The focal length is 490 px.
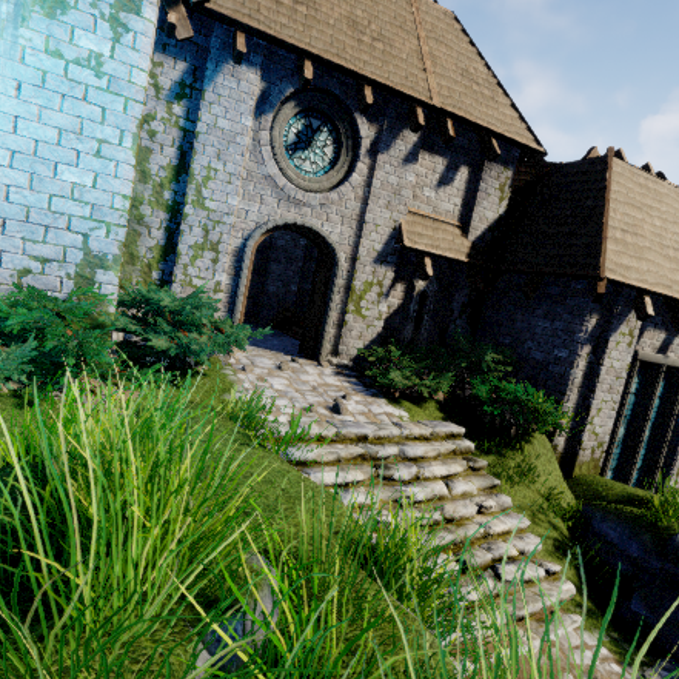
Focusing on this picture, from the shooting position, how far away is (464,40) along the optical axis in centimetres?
1270

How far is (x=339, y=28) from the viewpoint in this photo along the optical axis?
10163mm

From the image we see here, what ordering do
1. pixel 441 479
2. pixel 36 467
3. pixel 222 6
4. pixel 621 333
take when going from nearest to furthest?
pixel 36 467 → pixel 441 479 → pixel 222 6 → pixel 621 333

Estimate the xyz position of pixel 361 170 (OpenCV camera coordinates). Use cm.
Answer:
(44, -363, 1069)

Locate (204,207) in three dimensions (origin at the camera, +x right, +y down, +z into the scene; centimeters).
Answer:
(-258, -250, 926)

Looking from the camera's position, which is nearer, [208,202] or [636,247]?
[208,202]

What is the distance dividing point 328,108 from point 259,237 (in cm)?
307

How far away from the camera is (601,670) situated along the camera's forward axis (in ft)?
20.4

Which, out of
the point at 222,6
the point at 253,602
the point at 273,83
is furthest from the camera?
the point at 273,83

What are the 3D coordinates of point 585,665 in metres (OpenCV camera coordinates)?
(3.05, 4.06, 6.21)

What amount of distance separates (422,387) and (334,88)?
6.27 m

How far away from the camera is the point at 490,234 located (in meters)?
12.6

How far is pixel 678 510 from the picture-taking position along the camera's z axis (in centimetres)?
803

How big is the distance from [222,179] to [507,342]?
7636mm

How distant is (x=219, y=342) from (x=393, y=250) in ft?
18.7

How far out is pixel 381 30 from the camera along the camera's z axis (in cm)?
1093

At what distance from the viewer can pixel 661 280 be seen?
430 inches

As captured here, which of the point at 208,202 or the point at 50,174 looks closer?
the point at 50,174

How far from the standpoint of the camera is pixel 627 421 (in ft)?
39.9

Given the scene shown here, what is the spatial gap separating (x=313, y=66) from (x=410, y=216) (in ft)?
12.3

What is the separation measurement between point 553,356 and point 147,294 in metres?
8.57

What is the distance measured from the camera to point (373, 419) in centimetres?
849

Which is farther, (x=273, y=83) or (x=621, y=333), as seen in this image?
(x=621, y=333)
